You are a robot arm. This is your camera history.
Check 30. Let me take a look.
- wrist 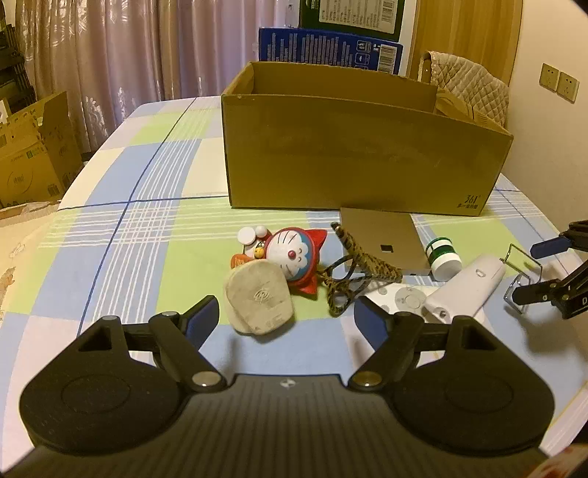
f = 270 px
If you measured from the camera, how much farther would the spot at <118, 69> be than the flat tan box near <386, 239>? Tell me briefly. 830 millimetres behind.
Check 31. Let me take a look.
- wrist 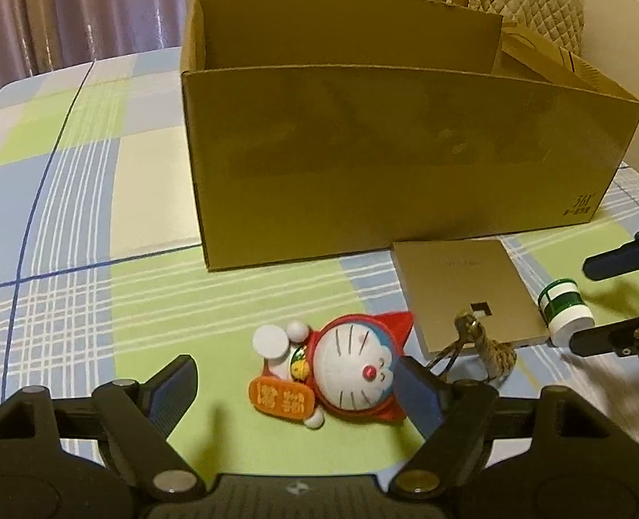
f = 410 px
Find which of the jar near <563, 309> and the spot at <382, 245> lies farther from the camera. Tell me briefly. I'd go with the spot at <382, 245>.
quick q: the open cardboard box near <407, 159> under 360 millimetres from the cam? yes
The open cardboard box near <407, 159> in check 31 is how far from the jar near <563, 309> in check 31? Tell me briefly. It's about 132 millimetres.
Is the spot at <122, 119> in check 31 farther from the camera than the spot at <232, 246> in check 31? yes
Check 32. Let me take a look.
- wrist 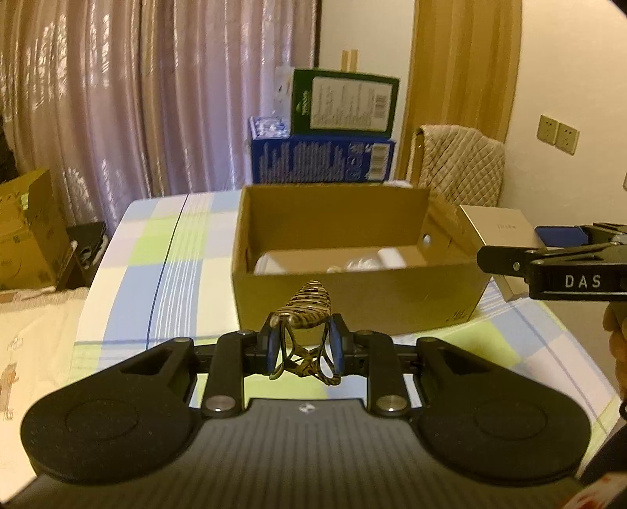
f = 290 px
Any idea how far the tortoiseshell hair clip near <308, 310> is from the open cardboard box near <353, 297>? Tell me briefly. About 188 millimetres apart.
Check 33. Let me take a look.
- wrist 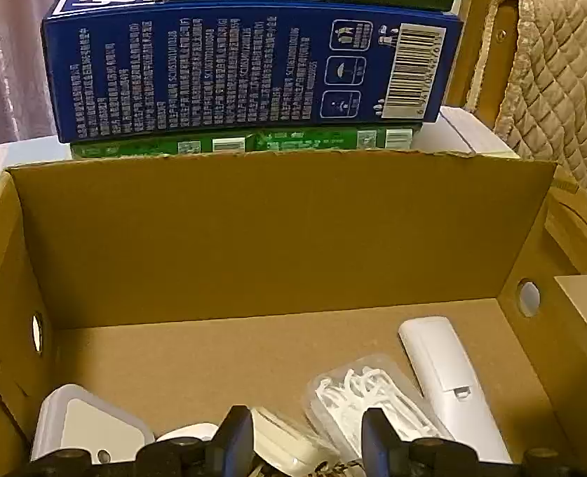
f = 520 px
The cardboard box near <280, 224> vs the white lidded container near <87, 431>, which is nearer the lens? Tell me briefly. The white lidded container, by the look of it.
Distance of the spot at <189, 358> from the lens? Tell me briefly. Around 322 millimetres.
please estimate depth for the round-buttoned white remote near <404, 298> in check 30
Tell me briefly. About 204 millimetres from the camera.
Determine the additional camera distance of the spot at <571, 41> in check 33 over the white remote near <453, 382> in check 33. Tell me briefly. 279 millimetres more distance.
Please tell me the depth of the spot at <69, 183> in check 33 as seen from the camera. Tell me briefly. The camera is 256 millimetres from the spot at <69, 183> in check 33.
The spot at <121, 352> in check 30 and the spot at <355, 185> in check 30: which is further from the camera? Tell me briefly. The spot at <355, 185> in check 30 is the more distant one.
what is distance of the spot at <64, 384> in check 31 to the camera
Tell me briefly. Approximately 186 millimetres.
